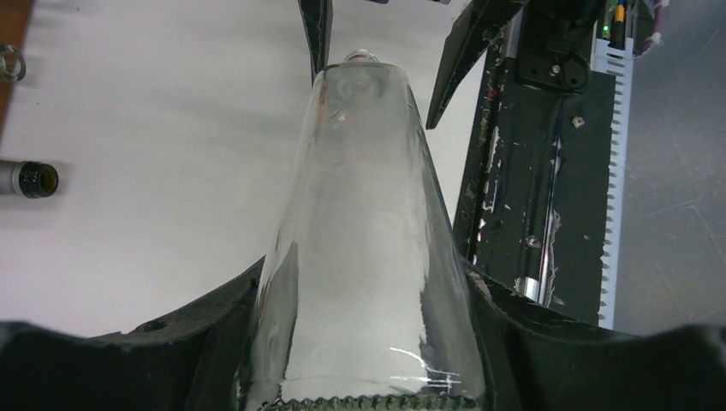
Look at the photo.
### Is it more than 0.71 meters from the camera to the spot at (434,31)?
no

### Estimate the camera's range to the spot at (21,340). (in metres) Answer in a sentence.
It's 0.034 meters away.

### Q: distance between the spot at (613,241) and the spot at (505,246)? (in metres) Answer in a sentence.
It comes to 0.099 meters.

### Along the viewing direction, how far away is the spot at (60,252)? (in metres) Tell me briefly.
Looks like 0.299 meters.

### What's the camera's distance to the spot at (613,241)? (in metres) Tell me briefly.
Depth: 0.327 meters.

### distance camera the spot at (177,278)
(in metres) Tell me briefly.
0.300 meters from the camera.

